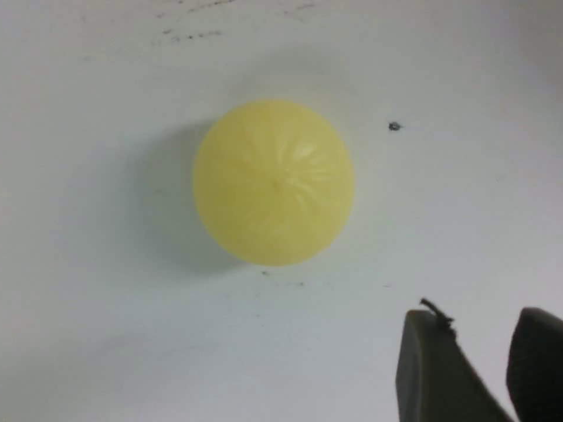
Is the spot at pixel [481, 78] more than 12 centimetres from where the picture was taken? Yes
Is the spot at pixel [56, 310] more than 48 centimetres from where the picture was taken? No
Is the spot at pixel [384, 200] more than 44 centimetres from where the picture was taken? No
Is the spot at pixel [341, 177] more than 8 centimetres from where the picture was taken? Yes
